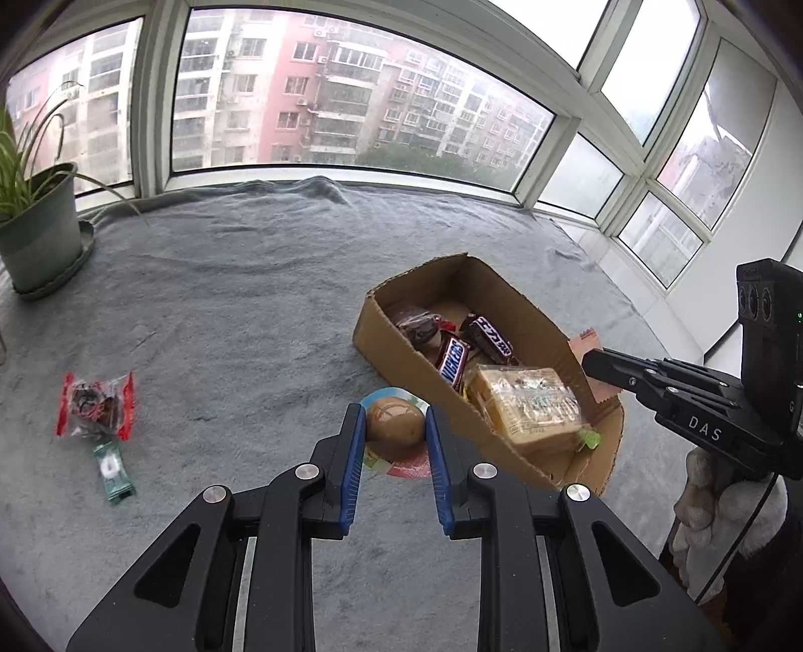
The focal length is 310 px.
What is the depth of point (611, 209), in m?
1.075
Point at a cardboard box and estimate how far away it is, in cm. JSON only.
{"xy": [455, 286], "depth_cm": 37.1}
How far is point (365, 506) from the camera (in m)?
0.196
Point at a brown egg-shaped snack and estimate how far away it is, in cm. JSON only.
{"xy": [394, 435], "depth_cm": 11.1}
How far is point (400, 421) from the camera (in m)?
0.112
